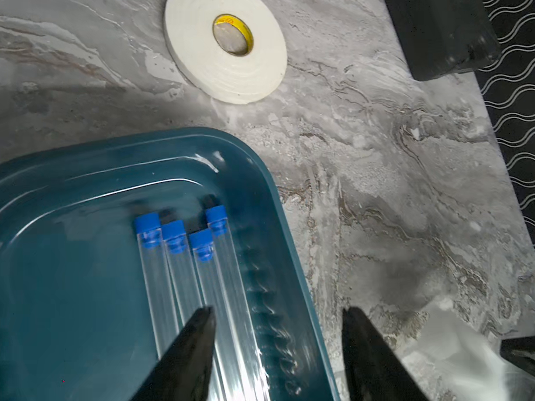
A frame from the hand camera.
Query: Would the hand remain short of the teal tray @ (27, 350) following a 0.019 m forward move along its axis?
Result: yep
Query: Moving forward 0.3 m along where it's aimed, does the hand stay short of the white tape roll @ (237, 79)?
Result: nope
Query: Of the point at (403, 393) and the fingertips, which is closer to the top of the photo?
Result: The fingertips are closer to the top edge than the point at (403, 393).
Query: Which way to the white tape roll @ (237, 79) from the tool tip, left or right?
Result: Hmm, left.
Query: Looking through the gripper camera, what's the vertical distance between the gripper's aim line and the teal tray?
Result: Move 0.068 m down.
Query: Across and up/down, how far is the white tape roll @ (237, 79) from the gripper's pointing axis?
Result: Go 0.040 m left and 0.030 m up.
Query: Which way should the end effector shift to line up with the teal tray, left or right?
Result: left
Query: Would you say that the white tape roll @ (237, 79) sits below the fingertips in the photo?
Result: Nope.
